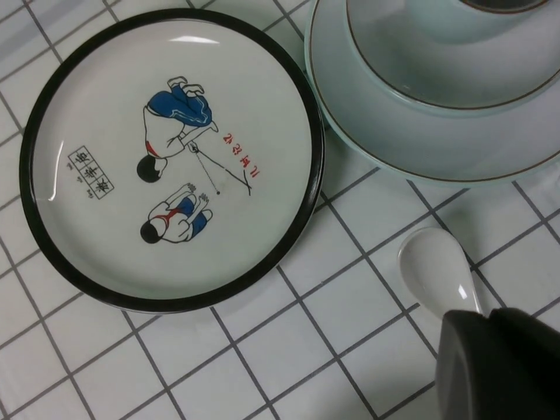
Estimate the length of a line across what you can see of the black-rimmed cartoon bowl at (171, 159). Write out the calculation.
True span ≈ 18.6 cm
Opposite edges: (20, 161), (322, 161)
Span in pixels = 322 − 20 = 302 px
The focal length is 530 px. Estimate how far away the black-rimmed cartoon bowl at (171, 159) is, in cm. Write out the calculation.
Distance = focal length × true span / span in pixels = 530 × 18.6 / 302 = 32.6 cm
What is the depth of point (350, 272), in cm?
31.1
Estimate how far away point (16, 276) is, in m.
0.337
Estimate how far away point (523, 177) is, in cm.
28.9
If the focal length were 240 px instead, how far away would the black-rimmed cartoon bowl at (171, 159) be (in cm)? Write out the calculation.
Distance = focal length × true span / span in pixels = 240 × 18.6 / 302 = 14.8 cm
